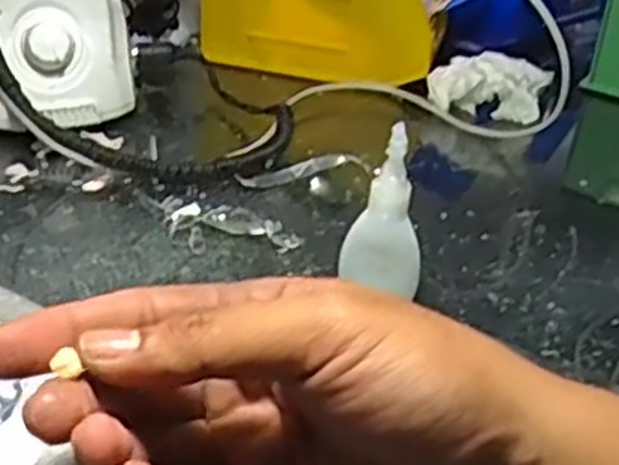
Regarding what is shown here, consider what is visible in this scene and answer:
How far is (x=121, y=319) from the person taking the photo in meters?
0.247

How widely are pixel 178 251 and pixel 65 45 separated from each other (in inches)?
6.19

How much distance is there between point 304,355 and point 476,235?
0.914ft

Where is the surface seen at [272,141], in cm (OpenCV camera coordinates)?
(-2.2, -5.4, 54.5)

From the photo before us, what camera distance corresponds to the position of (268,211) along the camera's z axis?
19.64 inches

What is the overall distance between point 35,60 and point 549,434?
0.393 m

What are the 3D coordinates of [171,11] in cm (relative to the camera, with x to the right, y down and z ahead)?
(-10.2, -16.3, 67.4)

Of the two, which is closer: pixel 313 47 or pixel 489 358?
pixel 489 358

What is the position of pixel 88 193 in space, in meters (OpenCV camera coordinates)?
(-0.121, -0.021, 0.496)

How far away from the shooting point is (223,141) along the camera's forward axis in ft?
1.938

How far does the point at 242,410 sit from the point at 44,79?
332 millimetres

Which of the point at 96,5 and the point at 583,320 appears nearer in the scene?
the point at 583,320

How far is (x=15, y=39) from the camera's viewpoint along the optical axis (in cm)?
53.0

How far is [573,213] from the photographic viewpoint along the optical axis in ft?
1.755

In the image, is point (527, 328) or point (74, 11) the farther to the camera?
point (74, 11)

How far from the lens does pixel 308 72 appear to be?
0.666 metres

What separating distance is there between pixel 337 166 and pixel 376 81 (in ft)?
0.463

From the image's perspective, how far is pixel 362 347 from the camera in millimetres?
228

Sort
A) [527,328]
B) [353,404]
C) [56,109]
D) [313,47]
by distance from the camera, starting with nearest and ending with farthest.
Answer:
[353,404] → [527,328] → [56,109] → [313,47]

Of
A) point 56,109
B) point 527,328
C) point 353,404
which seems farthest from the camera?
point 56,109

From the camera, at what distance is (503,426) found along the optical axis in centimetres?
23.1

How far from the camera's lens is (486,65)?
2.023 feet

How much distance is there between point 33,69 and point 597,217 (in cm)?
33.8
